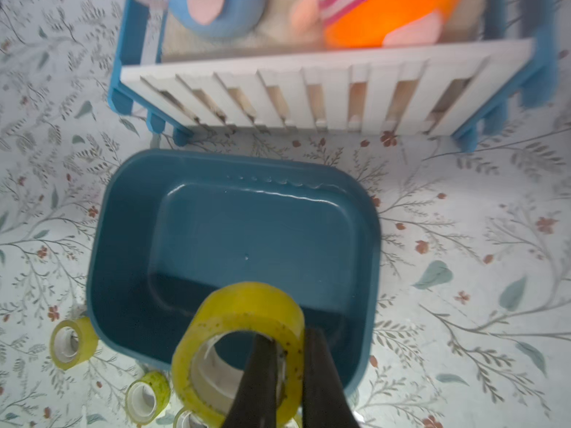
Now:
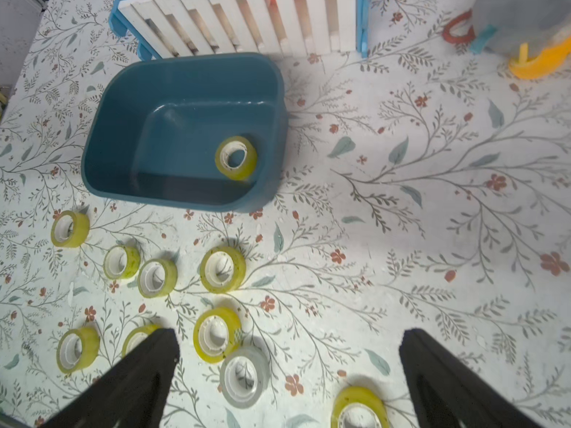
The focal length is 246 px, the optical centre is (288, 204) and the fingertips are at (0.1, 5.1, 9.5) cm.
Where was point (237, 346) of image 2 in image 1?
out of view
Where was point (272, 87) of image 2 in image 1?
[348, 198]
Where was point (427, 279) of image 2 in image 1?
out of view
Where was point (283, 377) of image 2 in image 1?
out of view
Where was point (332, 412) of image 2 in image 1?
out of view
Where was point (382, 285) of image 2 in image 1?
out of view
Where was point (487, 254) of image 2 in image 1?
out of view
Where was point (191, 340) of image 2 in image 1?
out of view
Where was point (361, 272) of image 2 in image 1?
out of view
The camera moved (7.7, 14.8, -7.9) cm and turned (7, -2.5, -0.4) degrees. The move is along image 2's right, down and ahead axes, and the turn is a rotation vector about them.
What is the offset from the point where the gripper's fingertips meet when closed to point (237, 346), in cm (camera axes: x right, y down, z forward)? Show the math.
In image 1: out of view, so can't triangulate
Depth: about 25.6 cm
Right of the camera: about -5.3 cm
Down from the camera: about 13.8 cm
Offset = (right, down, depth) - fingertips = (-5.3, 13.8, 25.6) - (0.1, 5.1, 9.5) = (-5.4, 8.7, 16.1) cm
Between the fingers? no
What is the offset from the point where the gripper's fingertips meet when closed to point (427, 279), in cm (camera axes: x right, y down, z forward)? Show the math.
In image 1: out of view, so can't triangulate
Depth: about 23.1 cm
Right of the camera: about 13.1 cm
Down from the camera: about 6.6 cm
Offset = (right, down, depth) - fingertips = (13.1, 6.6, 23.1) - (0.1, 5.1, 9.5) = (13.0, 1.5, 13.6) cm
Between the fingers? no
